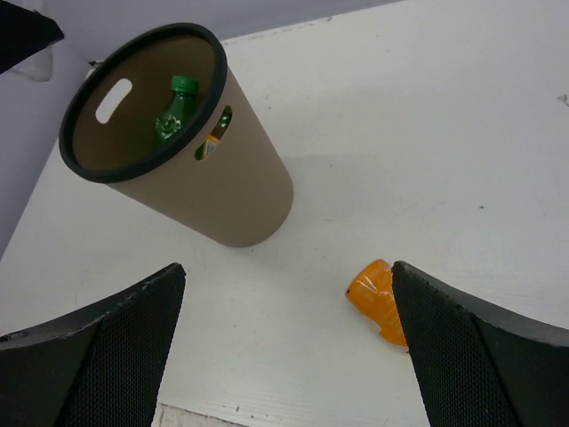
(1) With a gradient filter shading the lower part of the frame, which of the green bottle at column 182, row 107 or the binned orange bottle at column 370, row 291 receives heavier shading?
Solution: the binned orange bottle
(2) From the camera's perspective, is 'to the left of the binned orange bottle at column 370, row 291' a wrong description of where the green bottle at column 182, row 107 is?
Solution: no
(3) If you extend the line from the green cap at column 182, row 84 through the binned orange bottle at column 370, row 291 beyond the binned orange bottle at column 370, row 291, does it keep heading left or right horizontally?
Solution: right
